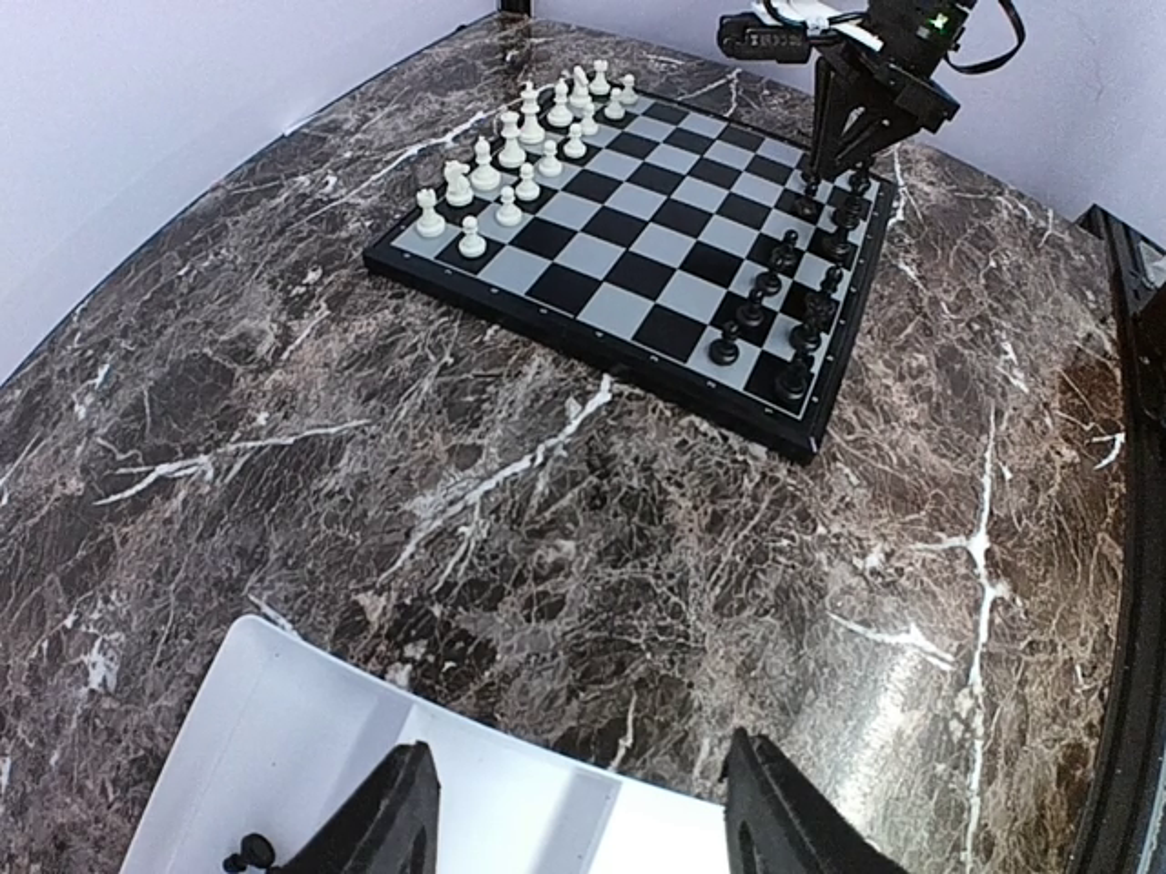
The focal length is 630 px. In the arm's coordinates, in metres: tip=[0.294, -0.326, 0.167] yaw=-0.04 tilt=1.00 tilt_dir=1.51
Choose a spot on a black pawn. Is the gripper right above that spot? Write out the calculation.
Black pawn: at (722, 350)
Going straight down, the gripper lands at: (569, 789)
Gap right in the picture ≈ 0.079 m
Gap up in the picture ≈ 0.201 m
Picture right, in the arm's axes = (cos(yaw), sin(yaw)) = (cos(-0.04), sin(-0.04)) = (0.999, -0.040)
Picture up, in the arm's axes = (-sin(yaw), cos(yaw)) = (0.040, 0.999)
Move = gap right × picture right + gap up × picture up = 0.079 × (0.999, -0.040) + 0.201 × (0.040, 0.999) = (0.087, 0.198) m
Goal = tip + move = (0.294, -0.326) + (0.087, 0.198) = (0.381, -0.128) m
Length of the move = √(0.087² + 0.198²) = 0.216 m
Lined up (within 0.02 m)? 0.216 ≥ 0.02, so no
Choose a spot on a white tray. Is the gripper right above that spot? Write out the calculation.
White tray: at (285, 729)
Going straight down, the gripper lands at: (569, 789)
Gap right in the picture ≈ -0.120 m
Gap up in the picture ≈ 0.017 m
Picture right, in the arm's axes = (cos(yaw), sin(yaw)) = (cos(-0.04), sin(-0.04)) = (0.999, -0.040)
Picture up, in the arm's axes = (-sin(yaw), cos(yaw)) = (0.040, 0.999)
Move = gap right × picture right + gap up × picture up = -0.120 × (0.999, -0.040) + 0.017 × (0.040, 0.999) = (-0.119, 0.022) m
Goal = tip + move = (0.294, -0.326) + (-0.119, 0.022) = (0.175, -0.304) m
Length of the move = √((-0.119)² + 0.022²) = 0.121 m
Lined up (within 0.02 m)? 0.121 ≥ 0.02, so no
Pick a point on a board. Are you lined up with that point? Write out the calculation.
Board: at (638, 254)
Going straight down, the gripper lands at: (569, 789)
Gap right in the picture ≈ 0.043 m
Gap up in the picture ≈ 0.279 m
Picture right, in the arm's axes = (cos(yaw), sin(yaw)) = (cos(-0.04), sin(-0.04)) = (0.999, -0.040)
Picture up, in the arm's axes = (-sin(yaw), cos(yaw)) = (0.040, 0.999)
Move = gap right × picture right + gap up × picture up = 0.043 × (0.999, -0.040) + 0.279 × (0.040, 0.999) = (0.054, 0.277) m
Goal = tip + move = (0.294, -0.326) + (0.054, 0.277) = (0.348, -0.049) m
Length of the move = √(0.054² + 0.277²) = 0.282 m
Lined up (within 0.02 m)? 0.282 ≥ 0.02, so no
